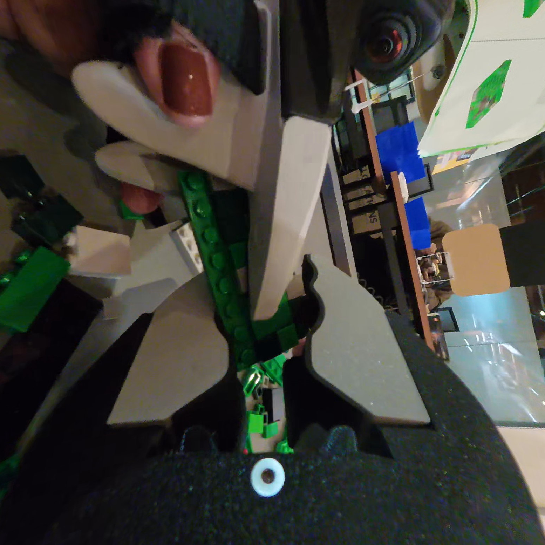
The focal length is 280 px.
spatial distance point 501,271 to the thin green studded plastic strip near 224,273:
1664 mm.
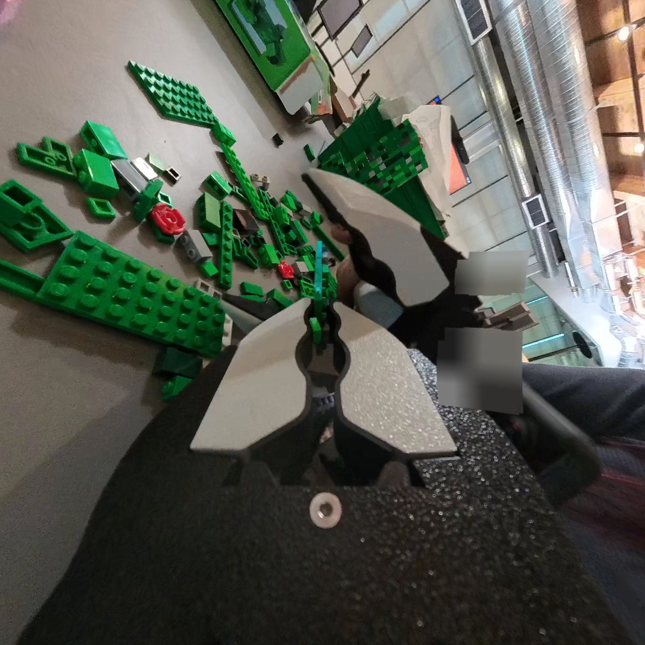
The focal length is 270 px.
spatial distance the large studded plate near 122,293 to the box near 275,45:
462 mm.
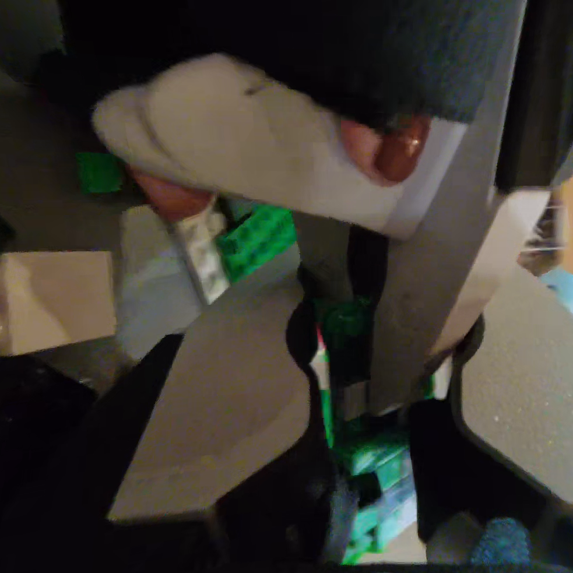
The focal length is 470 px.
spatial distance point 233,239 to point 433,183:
77 mm.
